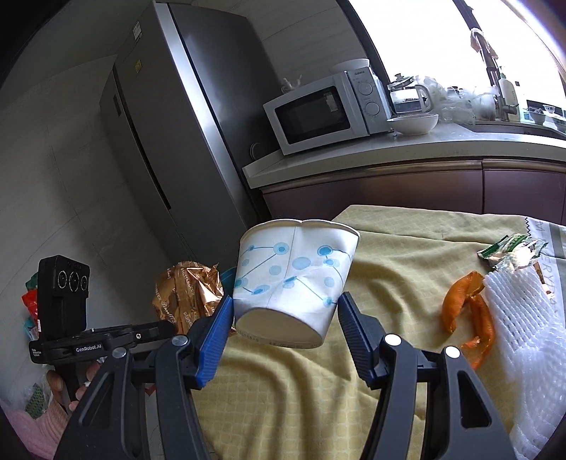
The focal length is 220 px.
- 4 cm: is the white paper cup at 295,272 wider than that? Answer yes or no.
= yes
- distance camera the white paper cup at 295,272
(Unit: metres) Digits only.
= 0.121
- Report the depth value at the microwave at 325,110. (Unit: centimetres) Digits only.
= 64.6
